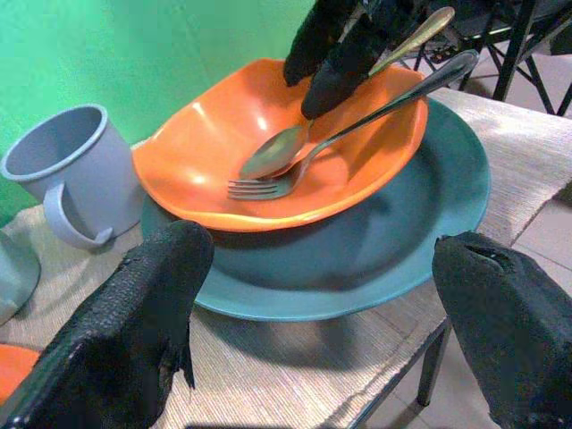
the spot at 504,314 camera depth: 7.1 centimeters.
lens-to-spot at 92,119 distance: 27.4 centimeters.
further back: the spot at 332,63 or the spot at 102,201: The spot at 102,201.
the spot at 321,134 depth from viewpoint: 27.1 centimeters.
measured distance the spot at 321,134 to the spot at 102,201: 16.4 centimeters.
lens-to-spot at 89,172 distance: 24.1 centimeters.
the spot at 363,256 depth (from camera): 21.2 centimeters.
